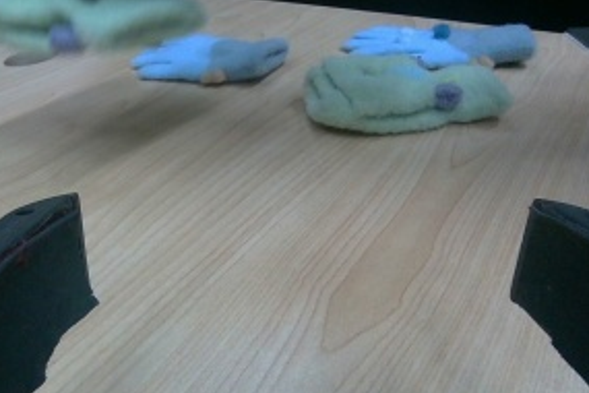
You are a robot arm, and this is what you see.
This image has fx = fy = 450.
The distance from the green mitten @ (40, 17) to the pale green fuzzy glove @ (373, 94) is 18 cm.
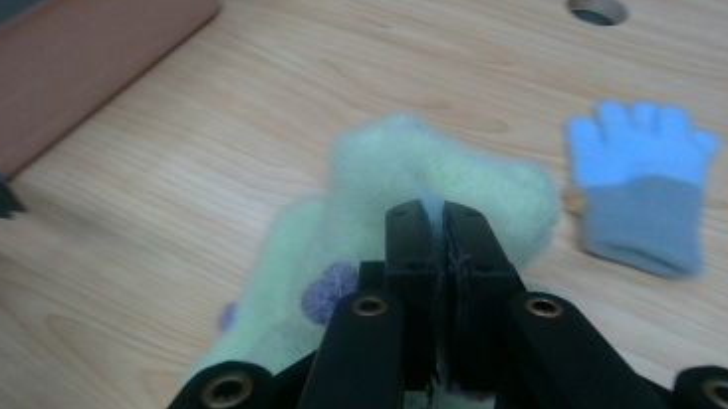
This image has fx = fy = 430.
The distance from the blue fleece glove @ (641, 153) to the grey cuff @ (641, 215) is 5 cm.
